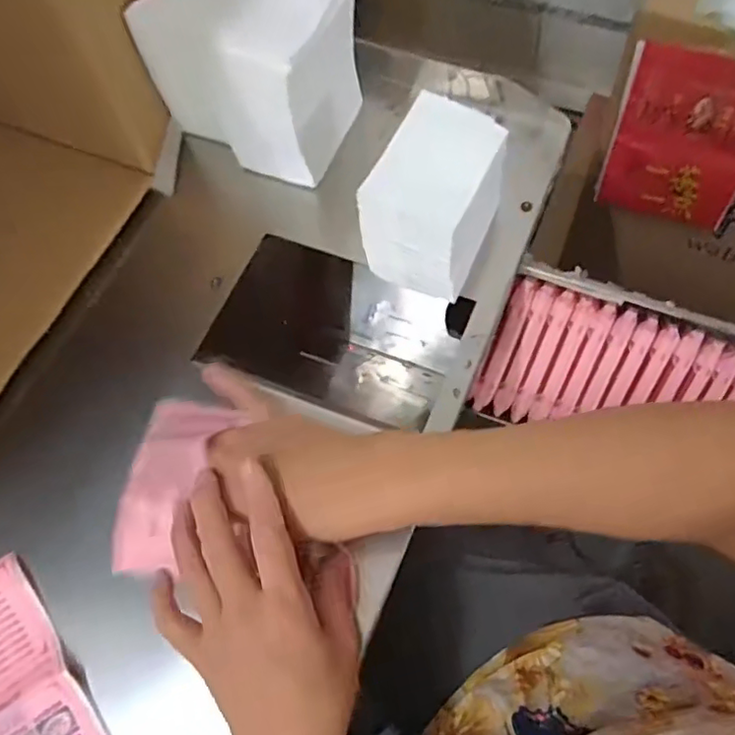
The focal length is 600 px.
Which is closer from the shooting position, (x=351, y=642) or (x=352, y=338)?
(x=351, y=642)

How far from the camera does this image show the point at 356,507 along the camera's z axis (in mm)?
367

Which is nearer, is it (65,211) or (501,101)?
(501,101)

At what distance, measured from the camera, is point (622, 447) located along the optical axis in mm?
351

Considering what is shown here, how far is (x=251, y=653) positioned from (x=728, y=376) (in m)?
0.40

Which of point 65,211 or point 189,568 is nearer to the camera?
point 189,568

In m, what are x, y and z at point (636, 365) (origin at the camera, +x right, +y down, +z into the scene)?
(0.218, -0.001, 0.464)

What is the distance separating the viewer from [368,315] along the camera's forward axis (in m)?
0.62

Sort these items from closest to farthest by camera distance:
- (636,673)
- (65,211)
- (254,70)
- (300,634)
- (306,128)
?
(300,634) → (636,673) → (254,70) → (306,128) → (65,211)

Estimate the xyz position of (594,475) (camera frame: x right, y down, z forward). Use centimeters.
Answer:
(14.3, 6.8, 35.8)

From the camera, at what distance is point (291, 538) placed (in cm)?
33.6

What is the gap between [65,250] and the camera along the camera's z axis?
0.55m

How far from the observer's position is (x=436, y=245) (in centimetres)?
40.2

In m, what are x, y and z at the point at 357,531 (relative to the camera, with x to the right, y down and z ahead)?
(-0.005, 0.101, 0.363)

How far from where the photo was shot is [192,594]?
34.0 cm

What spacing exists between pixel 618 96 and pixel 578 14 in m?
0.41

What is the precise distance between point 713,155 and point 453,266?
0.955ft

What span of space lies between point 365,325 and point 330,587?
12.72 inches

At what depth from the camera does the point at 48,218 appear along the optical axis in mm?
569

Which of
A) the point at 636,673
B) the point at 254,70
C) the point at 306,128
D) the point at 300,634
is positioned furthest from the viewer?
the point at 306,128

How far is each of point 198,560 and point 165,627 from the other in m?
0.04

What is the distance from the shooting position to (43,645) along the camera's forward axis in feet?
1.23

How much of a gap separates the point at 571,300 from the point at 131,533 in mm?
358
